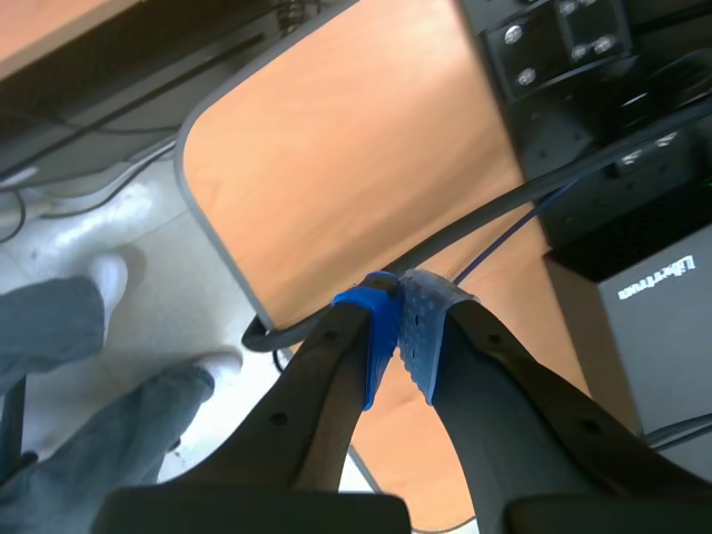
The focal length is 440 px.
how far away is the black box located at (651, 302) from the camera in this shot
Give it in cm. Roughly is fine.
~32cm
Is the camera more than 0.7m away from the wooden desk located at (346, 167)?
no
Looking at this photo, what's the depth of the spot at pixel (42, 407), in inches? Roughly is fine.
~44in
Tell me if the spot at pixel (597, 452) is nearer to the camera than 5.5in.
yes
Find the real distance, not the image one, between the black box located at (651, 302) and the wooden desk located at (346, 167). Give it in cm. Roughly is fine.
~25cm
